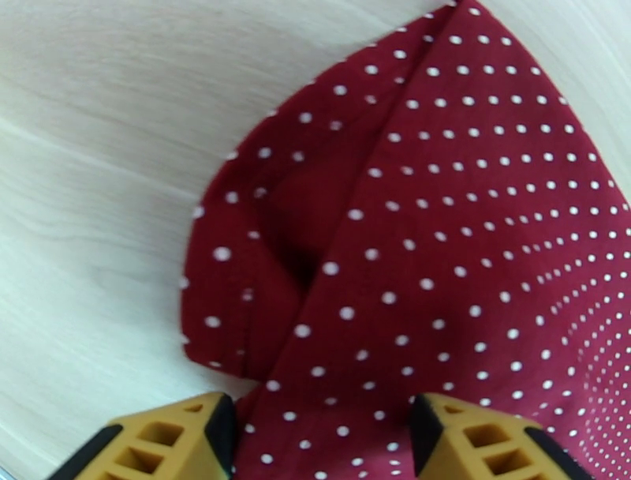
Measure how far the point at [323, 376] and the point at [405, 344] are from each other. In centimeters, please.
~3.0 centimeters
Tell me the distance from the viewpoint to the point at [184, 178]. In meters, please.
The point at [184, 178] sits about 0.103 meters away.
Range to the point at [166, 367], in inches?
Somewhere near 4.4 inches.
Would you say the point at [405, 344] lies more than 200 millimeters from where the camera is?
no
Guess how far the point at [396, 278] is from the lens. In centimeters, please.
It's about 10.7 centimeters away.
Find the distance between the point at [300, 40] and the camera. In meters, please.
Depth: 0.100 meters.
